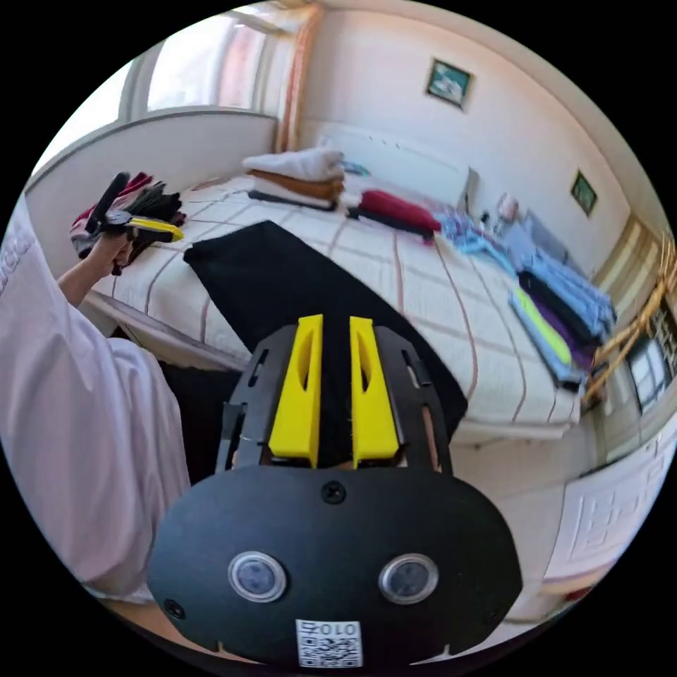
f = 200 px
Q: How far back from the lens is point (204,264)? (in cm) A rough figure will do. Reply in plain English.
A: Along the camera's viewing axis, point (204,264) is 33 cm out.
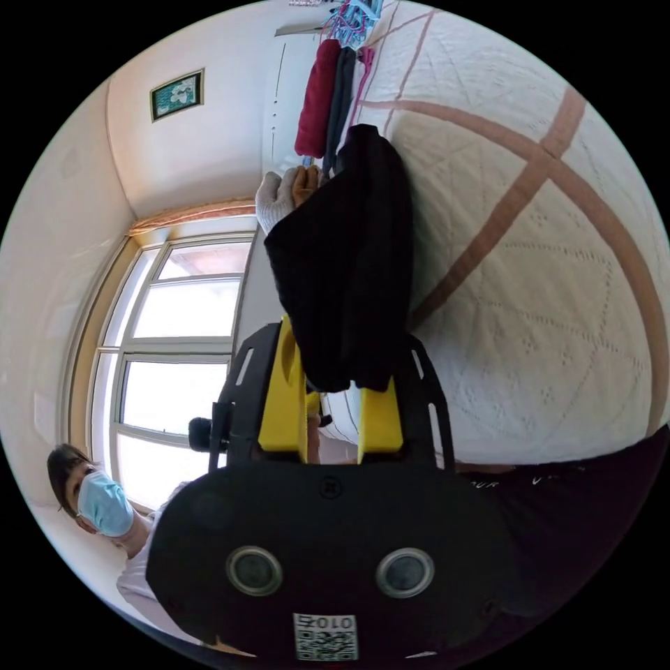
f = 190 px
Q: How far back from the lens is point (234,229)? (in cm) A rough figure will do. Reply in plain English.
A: Along the camera's viewing axis, point (234,229) is 183 cm out.
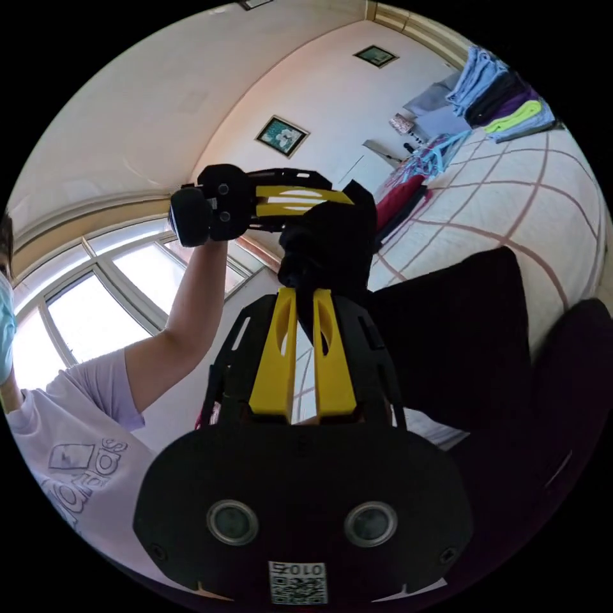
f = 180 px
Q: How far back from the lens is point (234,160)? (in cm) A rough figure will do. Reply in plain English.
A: Along the camera's viewing axis, point (234,160) is 179 cm out.
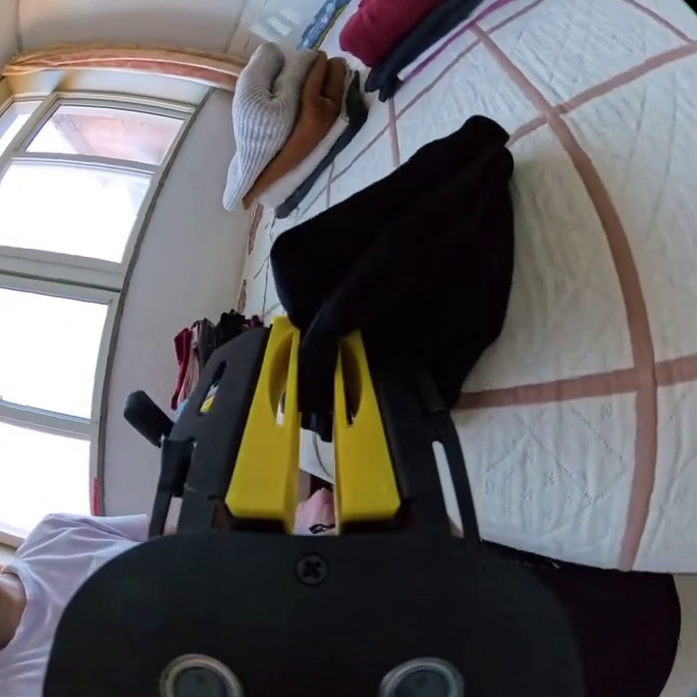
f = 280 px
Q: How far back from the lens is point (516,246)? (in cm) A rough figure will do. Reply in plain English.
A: Along the camera's viewing axis, point (516,246) is 18 cm out.
